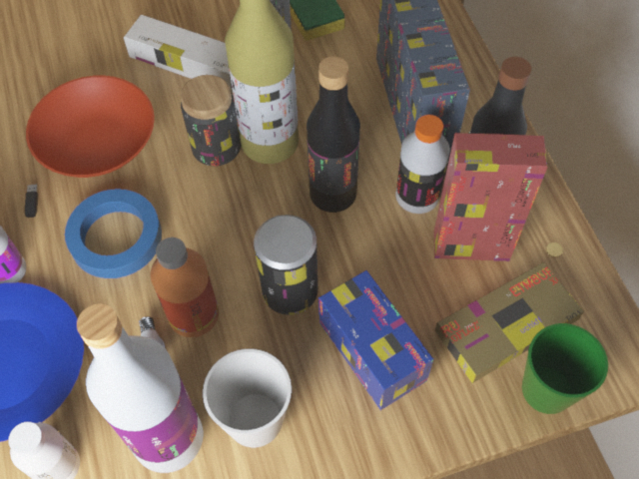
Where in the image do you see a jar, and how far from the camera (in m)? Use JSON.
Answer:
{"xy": [211, 120], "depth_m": 0.957}

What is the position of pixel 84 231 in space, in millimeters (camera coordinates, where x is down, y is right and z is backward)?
(-10, -287, -983)

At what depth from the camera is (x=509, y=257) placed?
37.67 inches

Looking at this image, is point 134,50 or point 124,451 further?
point 134,50

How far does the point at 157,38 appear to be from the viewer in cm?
109.8

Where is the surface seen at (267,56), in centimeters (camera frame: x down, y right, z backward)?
(-19.9, -5.7, -87.5)

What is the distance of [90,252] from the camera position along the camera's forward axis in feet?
3.12

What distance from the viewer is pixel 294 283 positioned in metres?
0.86

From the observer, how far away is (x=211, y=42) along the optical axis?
1.09m

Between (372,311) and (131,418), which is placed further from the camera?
(372,311)

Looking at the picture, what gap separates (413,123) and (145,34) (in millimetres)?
405

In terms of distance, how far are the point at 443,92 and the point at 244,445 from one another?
17.47 inches

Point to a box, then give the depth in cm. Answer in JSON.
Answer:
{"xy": [177, 49], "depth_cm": 108.8}

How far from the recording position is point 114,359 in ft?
2.07

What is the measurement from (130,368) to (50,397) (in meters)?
0.27

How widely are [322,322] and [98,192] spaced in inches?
13.48

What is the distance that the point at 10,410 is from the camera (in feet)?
2.87

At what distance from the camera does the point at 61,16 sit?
117.6cm

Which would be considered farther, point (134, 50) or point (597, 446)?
point (597, 446)
